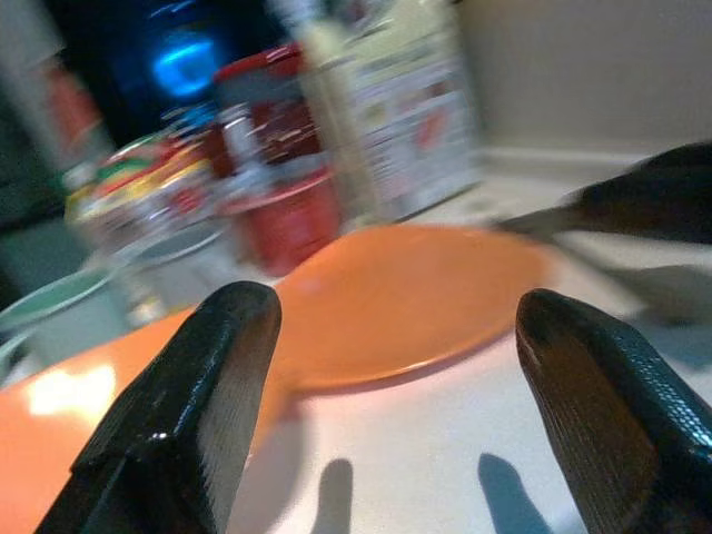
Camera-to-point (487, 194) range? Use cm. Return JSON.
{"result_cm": 48.8}
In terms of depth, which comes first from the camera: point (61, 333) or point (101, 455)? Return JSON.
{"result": "point (101, 455)"}
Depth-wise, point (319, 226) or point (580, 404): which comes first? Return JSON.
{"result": "point (580, 404)"}
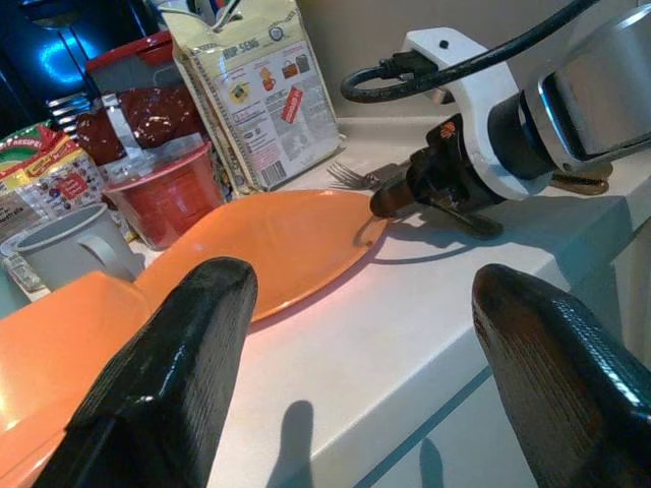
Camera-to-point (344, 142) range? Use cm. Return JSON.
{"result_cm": 55.7}
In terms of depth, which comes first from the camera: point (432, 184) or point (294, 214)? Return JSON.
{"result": "point (432, 184)"}
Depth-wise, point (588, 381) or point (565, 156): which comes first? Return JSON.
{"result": "point (588, 381)"}
